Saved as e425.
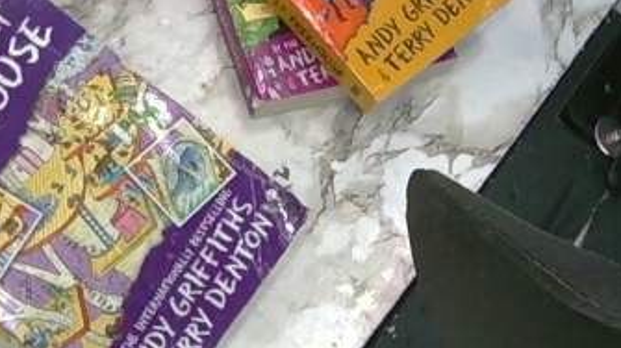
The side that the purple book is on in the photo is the left.
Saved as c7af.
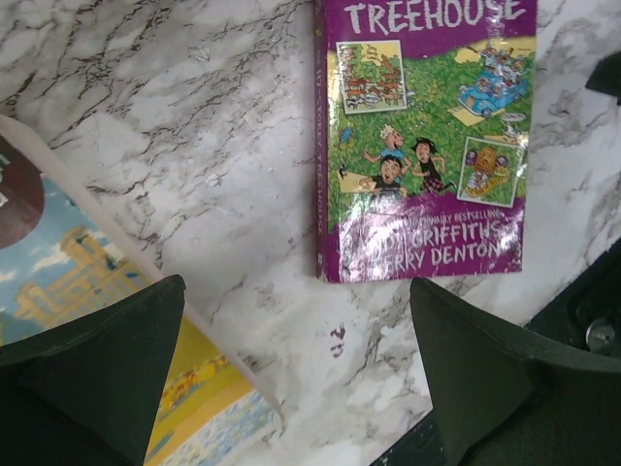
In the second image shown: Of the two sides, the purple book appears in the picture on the right.
